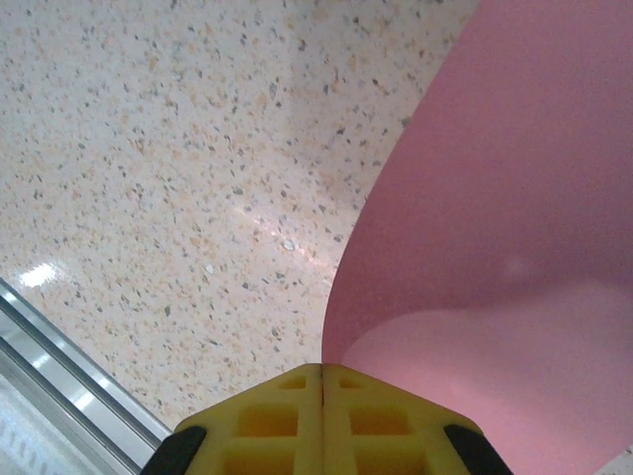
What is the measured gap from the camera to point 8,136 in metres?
0.206

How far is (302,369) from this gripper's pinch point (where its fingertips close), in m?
0.010

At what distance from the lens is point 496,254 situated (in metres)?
0.120

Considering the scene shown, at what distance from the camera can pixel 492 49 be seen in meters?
0.112

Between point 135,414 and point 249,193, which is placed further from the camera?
point 135,414

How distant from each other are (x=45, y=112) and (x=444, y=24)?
0.189m

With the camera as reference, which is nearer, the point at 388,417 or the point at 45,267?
the point at 388,417

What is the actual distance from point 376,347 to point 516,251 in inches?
2.33

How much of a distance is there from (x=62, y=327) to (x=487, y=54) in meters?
0.248

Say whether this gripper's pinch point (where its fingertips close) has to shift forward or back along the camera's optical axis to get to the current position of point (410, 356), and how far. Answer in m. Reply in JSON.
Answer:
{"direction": "forward", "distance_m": 0.045}

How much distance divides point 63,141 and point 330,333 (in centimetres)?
16.2

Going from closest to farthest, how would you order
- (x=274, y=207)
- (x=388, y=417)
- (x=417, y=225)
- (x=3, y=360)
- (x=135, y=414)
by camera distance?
(x=388, y=417) → (x=417, y=225) → (x=274, y=207) → (x=135, y=414) → (x=3, y=360)

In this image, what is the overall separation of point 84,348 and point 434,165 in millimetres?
212

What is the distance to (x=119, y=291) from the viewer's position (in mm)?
196

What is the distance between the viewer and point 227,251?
6.47 inches

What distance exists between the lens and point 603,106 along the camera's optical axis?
102 mm

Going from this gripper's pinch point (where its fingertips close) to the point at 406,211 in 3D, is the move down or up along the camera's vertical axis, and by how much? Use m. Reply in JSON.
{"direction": "up", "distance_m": 0.045}

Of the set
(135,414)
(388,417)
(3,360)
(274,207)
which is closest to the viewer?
(388,417)

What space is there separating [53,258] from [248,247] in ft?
0.422

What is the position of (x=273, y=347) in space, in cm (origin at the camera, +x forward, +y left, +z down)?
(16.5, 1.9, 4.5)

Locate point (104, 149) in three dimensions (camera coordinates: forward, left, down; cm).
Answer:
(18.0, 10.0, -4.3)

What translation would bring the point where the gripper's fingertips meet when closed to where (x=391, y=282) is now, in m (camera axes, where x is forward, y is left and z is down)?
(0.044, -0.024, -0.020)

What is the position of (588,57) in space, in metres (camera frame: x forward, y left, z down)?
(0.102, -0.072, -0.049)

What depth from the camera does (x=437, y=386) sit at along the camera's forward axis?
13.6 cm

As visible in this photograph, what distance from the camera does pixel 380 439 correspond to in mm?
60

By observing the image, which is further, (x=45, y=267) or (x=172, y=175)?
(x=45, y=267)

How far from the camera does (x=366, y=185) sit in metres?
0.135
